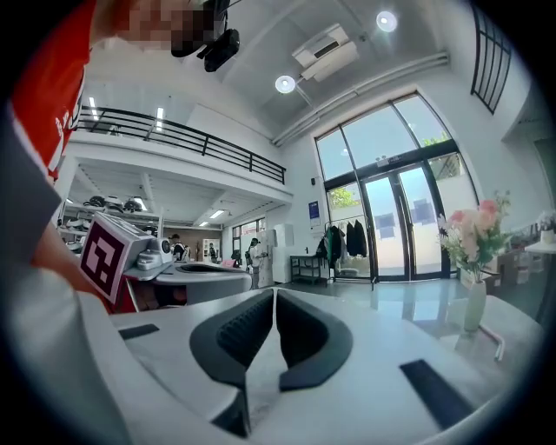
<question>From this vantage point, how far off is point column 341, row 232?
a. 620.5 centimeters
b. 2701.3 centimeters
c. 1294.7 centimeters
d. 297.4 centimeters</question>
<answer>d. 297.4 centimeters</answer>
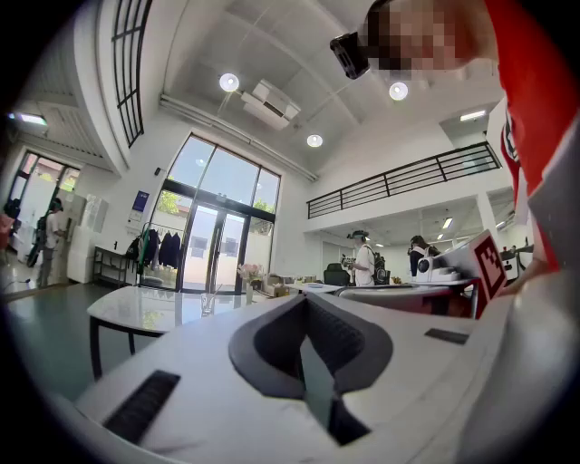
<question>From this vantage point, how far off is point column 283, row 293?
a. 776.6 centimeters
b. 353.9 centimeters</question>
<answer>b. 353.9 centimeters</answer>
